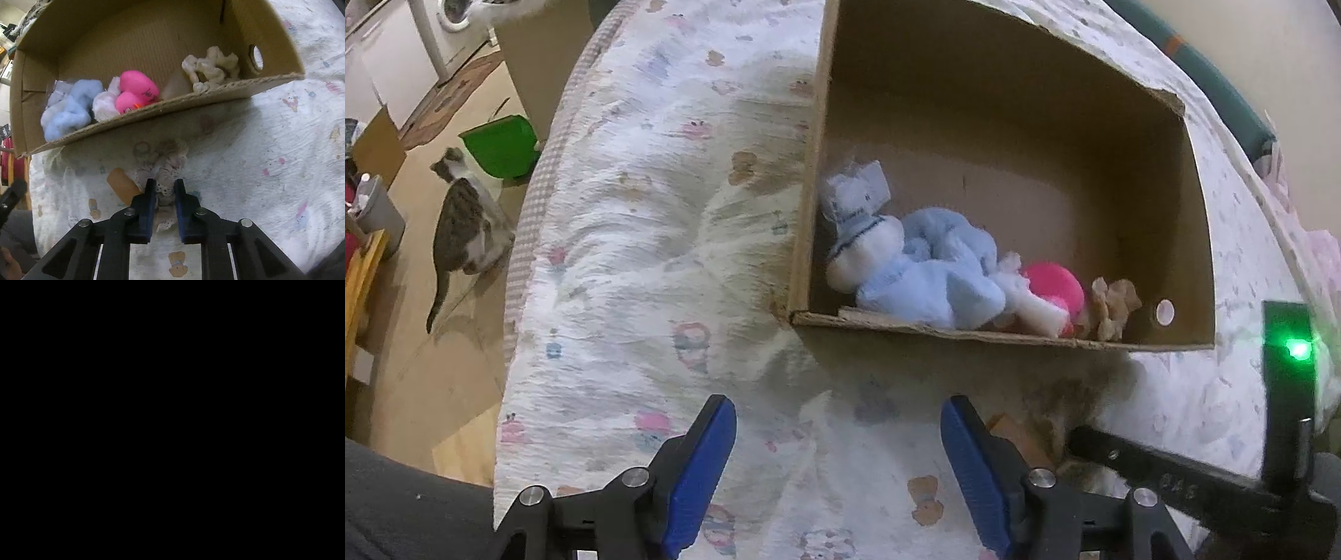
What's the distance to the tan cylinder at (123,185) from the camera position in inches? Format: JSON

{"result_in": 5.4}

What's the distance to the spot at (288,130) from the camera position in inches? Format: JSON

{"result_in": 3.8}

What's the distance to the spot at (169,175) from the camera position in inches? Format: JSON

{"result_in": 4.6}

What's the distance to the spot at (259,76) from the camera position in inches? Format: JSON

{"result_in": 3.7}

What's the distance to the spot at (98,99) from the camera position in inches? Format: JSON

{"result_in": 5.2}

What's the distance to the spot at (145,268) from the camera position in inches? Format: JSON

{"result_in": 4.2}

Is the spot at (194,257) further back in the scene than the spot at (224,263)? Format: JSON

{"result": true}

